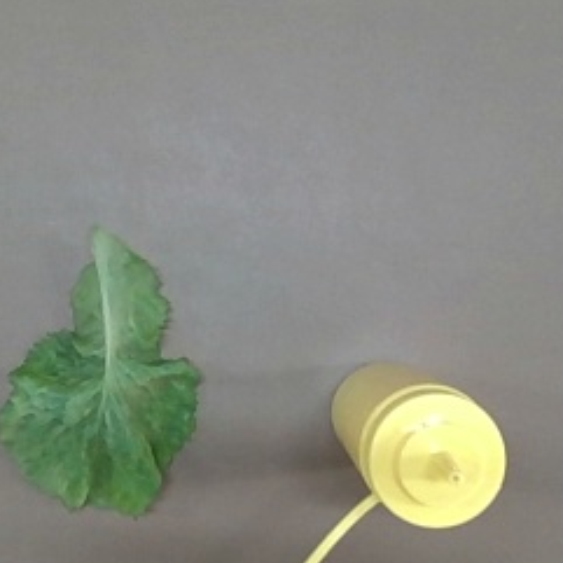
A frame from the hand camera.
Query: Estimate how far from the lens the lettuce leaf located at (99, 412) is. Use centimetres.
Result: 55.5
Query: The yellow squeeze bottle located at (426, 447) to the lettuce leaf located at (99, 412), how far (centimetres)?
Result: 22.8
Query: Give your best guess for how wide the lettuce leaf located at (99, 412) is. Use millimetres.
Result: 111
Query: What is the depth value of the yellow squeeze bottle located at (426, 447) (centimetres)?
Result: 39.5
